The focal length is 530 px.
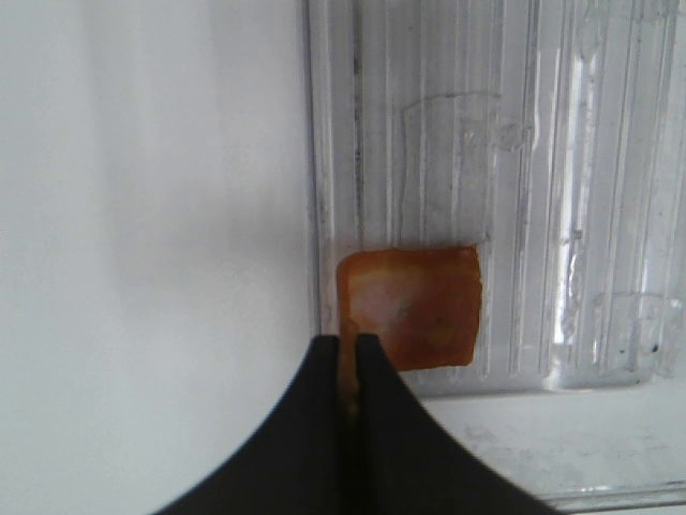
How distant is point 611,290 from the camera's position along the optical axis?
0.189m

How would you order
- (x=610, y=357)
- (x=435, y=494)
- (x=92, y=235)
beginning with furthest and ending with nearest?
(x=610, y=357) > (x=92, y=235) > (x=435, y=494)

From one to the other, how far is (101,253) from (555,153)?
0.152m

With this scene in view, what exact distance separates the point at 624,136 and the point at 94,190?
17.3 centimetres

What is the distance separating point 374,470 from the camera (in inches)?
2.71

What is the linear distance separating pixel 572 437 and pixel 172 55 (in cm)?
19.4

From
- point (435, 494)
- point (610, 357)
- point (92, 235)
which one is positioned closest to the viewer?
point (435, 494)

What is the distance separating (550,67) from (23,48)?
0.527 ft

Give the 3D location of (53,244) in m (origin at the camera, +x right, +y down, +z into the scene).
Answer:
(-0.092, 0.003, 0.170)

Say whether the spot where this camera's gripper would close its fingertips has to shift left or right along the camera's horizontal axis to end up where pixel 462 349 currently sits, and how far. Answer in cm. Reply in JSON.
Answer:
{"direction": "right", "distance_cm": 4.2}

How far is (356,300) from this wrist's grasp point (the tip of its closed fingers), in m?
0.055

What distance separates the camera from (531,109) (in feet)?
0.566

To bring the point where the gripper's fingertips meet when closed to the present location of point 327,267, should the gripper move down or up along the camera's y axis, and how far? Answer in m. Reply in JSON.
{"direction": "up", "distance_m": 0.020}

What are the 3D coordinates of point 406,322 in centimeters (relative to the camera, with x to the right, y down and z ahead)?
(2.2, 3.0, 18.0)

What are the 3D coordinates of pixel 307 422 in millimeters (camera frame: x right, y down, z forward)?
(-5, 29, 82)

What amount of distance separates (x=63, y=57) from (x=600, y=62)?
6.52 inches

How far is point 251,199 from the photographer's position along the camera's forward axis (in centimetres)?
17.2

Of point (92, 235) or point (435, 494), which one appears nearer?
point (435, 494)

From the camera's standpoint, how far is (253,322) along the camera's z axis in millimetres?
182

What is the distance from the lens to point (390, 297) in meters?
0.178

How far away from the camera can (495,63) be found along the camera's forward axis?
6.63 inches

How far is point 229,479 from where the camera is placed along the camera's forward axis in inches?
2.62

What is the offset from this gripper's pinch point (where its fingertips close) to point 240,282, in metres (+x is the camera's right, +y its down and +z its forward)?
(-0.034, -0.015, 0.057)

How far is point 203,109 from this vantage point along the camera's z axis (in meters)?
0.165

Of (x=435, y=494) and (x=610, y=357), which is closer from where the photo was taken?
(x=435, y=494)

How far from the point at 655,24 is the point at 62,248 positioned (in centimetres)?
20.2

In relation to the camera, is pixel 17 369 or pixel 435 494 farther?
pixel 17 369
